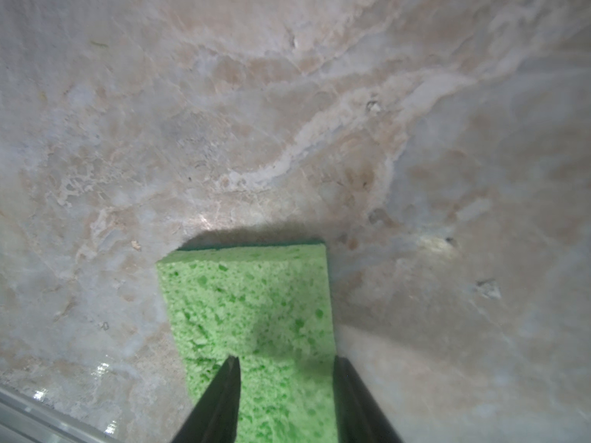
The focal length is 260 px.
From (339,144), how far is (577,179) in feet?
0.240

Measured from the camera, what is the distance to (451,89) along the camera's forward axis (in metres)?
0.083

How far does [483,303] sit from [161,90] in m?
0.146

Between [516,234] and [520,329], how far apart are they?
36 millimetres

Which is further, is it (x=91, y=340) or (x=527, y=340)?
(x=91, y=340)

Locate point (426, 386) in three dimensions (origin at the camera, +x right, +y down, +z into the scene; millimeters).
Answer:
(57, 68, 114)

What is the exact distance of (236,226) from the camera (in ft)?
0.366

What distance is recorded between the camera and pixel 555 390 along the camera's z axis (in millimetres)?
103

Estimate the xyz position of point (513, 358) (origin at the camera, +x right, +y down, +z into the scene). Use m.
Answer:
(0.084, 0.050, 0.103)

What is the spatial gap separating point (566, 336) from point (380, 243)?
72 millimetres

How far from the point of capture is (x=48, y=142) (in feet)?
0.394

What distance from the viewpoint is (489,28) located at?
7.7cm

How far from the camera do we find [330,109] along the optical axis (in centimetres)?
9.2

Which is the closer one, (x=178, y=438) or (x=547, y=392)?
(x=178, y=438)

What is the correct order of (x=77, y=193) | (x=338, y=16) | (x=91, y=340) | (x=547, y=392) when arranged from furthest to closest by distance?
(x=91, y=340)
(x=77, y=193)
(x=547, y=392)
(x=338, y=16)

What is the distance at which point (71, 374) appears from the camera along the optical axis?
6.65 inches

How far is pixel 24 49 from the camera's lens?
0.358 feet

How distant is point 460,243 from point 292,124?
0.239ft

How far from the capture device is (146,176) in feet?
0.374

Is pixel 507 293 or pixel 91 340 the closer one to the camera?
pixel 507 293

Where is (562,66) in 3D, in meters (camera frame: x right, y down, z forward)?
(0.075, -0.041, 0.077)

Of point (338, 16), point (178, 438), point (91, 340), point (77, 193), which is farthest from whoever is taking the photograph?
point (91, 340)
